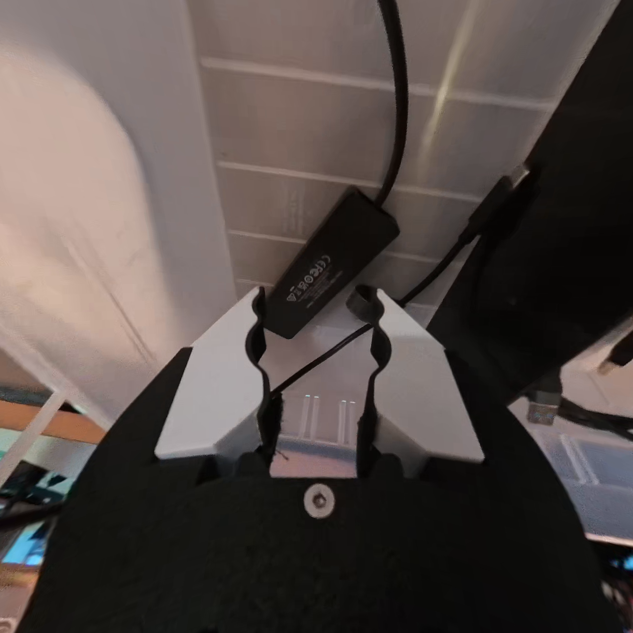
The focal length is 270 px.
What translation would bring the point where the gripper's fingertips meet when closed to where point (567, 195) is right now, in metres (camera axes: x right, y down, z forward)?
(0.079, -0.023, -0.068)

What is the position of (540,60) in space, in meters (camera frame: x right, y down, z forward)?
(0.075, -0.086, 0.089)

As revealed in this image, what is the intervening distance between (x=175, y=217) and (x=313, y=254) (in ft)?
0.260

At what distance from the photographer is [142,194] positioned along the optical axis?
137 millimetres

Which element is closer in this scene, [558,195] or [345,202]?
[558,195]

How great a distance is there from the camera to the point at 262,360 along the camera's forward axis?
0.783ft

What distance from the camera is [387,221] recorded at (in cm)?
12.6

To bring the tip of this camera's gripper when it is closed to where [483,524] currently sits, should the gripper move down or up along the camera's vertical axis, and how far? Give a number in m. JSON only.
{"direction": "down", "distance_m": 0.052}

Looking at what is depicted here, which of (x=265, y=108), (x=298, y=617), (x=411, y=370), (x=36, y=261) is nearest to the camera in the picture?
(x=298, y=617)

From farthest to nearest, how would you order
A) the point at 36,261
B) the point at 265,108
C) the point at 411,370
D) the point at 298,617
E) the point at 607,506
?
the point at 36,261
the point at 607,506
the point at 265,108
the point at 411,370
the point at 298,617

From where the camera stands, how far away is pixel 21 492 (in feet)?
5.375

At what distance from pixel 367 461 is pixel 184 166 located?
0.171 m

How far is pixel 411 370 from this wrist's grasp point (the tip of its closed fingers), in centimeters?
8.1

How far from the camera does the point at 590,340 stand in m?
0.070

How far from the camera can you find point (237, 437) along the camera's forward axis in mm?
66

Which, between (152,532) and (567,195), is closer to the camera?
(152,532)

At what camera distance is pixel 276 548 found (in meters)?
0.044

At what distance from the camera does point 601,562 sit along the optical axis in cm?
162.8

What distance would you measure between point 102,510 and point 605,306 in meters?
0.123

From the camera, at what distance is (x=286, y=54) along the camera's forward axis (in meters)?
0.095

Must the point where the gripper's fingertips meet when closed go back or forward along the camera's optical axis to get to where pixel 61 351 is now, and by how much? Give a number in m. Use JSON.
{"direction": "forward", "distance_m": 0.106}

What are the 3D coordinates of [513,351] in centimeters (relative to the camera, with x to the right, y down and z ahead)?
(7.1, 1.3, 9.6)

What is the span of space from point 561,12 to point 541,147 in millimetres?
36

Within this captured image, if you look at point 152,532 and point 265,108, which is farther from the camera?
point 265,108

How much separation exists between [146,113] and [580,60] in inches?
6.36

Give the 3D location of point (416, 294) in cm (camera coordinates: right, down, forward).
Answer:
(6.1, -1.3, 16.2)

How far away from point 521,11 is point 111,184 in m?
0.177
